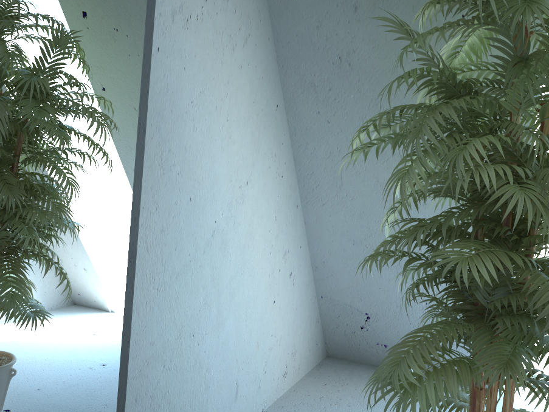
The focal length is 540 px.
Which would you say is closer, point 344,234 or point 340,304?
point 344,234

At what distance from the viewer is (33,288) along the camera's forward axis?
1.32 metres

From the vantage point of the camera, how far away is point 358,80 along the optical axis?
2.41 meters

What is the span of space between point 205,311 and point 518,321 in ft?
3.71

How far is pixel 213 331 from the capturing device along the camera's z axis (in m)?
2.17

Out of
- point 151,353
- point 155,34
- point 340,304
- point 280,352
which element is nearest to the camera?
point 155,34

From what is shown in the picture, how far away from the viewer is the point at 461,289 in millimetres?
1766

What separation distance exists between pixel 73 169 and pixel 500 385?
1.17 metres

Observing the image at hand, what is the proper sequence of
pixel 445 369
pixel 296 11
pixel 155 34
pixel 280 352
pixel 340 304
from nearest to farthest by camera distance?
1. pixel 445 369
2. pixel 155 34
3. pixel 296 11
4. pixel 280 352
5. pixel 340 304

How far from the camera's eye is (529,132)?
1.38 meters

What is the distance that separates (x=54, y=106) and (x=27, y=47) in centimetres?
15

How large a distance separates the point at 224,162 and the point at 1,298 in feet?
3.46

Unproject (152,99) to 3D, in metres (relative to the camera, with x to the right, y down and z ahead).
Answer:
(-0.38, -0.33, 1.66)

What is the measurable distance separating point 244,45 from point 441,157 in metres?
0.91

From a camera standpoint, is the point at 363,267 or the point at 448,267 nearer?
the point at 448,267

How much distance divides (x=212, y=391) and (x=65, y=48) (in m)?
1.47

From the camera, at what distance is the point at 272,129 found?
2.52 meters

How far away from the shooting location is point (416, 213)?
274 centimetres

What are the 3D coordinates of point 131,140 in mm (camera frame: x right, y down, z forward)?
(-428, -197, 1609)

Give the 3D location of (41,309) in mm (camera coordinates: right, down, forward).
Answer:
(-581, 258, 1346)

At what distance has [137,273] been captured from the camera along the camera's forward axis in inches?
65.8

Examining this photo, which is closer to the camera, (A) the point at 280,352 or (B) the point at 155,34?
(B) the point at 155,34

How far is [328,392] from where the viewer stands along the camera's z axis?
3.08m
